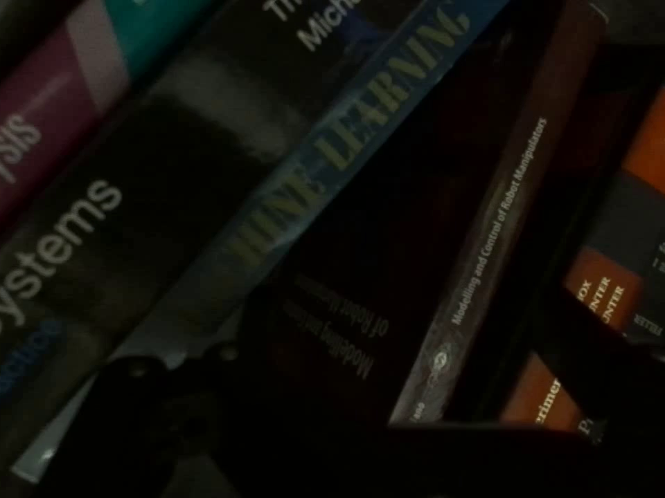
[request] Would you say the spot at (382, 36) lies more than 10 inches from where the camera is?
[reply] Nope
[request] At what distance from the camera does the spot at (533, 186) appear? Round it.
[reply] 8 inches
[request] Say how far the spot at (200, 88) is from the spot at (540, 78). Round it.
[reply] 5 inches
[request] Give an estimate of the distance between the spot at (100, 155) and the spot at (382, 36). Round it.
[reply] 3 inches
[request] The spot at (123, 183) — depth? Round it.
[reply] 5 inches
